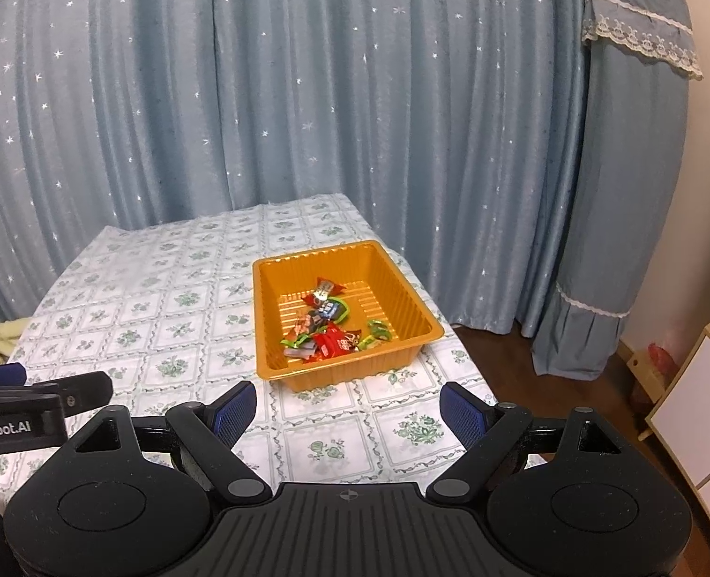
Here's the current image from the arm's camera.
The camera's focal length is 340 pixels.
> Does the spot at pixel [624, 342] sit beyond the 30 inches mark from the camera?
yep
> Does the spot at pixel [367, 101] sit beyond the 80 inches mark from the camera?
nope
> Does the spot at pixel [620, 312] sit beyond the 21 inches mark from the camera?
yep
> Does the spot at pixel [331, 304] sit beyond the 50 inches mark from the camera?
nope
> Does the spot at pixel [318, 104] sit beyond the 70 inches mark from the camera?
nope
